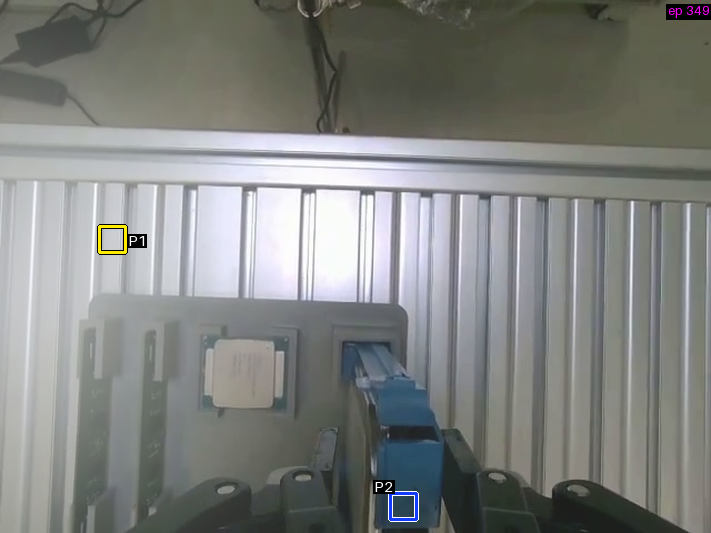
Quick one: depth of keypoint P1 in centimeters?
Estimated at 28.9 cm.

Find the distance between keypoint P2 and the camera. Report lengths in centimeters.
It's 12.7 cm away.

